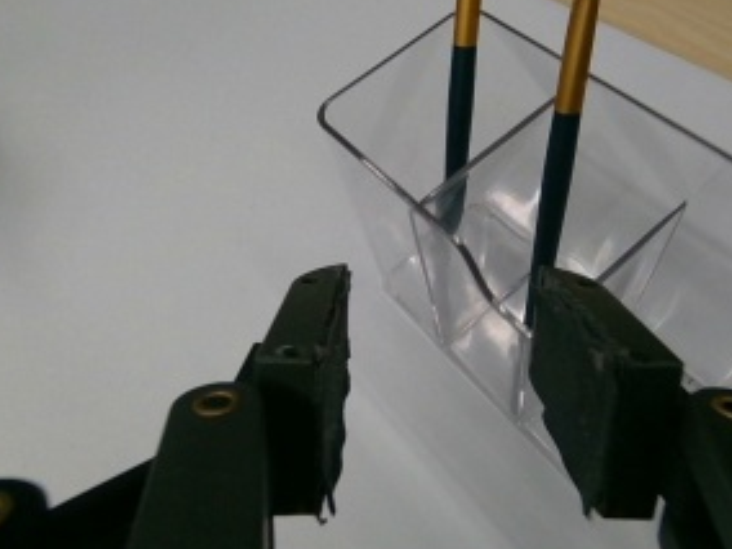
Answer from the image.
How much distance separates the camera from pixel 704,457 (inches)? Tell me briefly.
From the viewpoint of this photo, pixel 704,457 is 2.4 in away.
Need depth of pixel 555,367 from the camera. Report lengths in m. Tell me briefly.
Relative to the camera, pixel 555,367 sits at a depth of 0.090 m.
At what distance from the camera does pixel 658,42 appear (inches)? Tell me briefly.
Relative to the camera, pixel 658,42 sits at a depth of 12.3 in.
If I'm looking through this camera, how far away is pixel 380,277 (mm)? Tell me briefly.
From the lens, pixel 380,277 is about 240 mm away.
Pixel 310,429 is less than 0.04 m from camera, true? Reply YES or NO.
NO
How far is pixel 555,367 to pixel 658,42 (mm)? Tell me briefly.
The real-world distance between pixel 555,367 and pixel 658,42 is approximately 301 mm.
